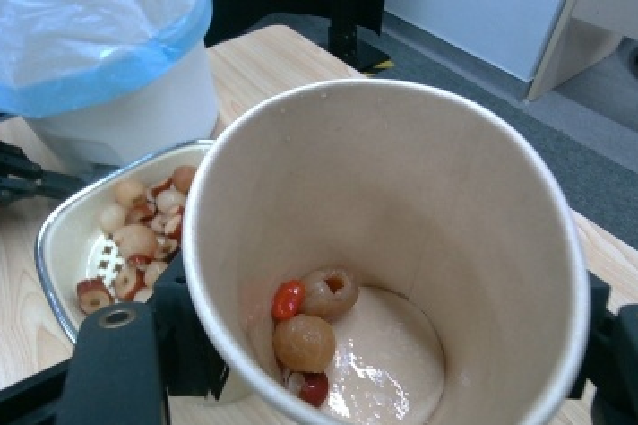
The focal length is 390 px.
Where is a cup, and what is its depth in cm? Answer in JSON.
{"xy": [386, 250], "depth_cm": 15.4}
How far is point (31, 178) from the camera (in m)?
0.38
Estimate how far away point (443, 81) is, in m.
1.59
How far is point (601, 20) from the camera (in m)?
1.18
